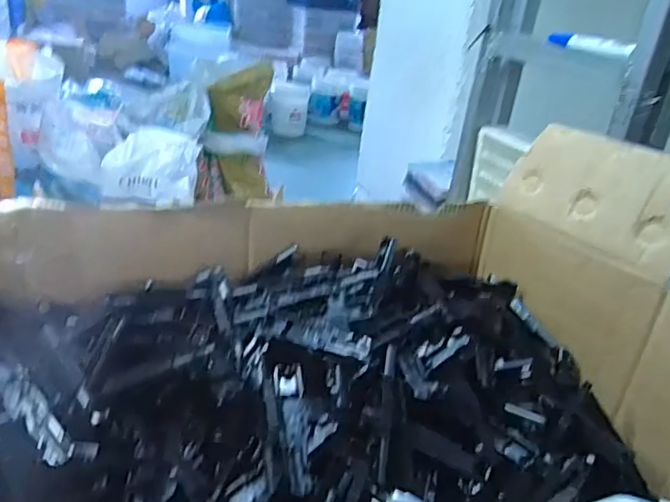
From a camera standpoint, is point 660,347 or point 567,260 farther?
point 567,260

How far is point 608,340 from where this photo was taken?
60.2cm

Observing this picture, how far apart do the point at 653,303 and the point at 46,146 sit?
80.86 inches

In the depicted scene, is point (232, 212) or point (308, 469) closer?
point (308, 469)

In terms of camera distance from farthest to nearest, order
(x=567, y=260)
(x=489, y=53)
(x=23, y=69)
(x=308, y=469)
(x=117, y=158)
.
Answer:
(x=23, y=69), (x=117, y=158), (x=489, y=53), (x=567, y=260), (x=308, y=469)

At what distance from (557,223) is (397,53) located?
1.169 metres

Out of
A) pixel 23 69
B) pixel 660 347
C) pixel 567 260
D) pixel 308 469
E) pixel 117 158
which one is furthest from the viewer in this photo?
pixel 23 69

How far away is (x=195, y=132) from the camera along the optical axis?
221.3 cm

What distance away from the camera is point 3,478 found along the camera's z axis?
1.443 feet

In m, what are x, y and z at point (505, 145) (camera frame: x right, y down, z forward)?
(0.253, -0.157, 0.846)

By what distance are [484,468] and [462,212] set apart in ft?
1.016

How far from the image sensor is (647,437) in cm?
56.8

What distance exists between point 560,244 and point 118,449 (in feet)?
1.638

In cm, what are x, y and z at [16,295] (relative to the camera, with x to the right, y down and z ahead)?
(-32.2, 4.5, 57.3)

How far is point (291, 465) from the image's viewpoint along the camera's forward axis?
48.3cm

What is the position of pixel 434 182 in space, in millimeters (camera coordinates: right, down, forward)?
(236, -161, 1342)

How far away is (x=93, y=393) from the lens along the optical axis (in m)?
0.493

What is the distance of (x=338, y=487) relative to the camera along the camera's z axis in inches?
19.01

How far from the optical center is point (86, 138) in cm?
204.4

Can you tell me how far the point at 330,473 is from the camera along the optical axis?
491 millimetres

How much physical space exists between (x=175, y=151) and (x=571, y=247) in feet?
5.052

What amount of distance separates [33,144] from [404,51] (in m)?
1.508

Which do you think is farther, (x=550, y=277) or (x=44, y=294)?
(x=550, y=277)
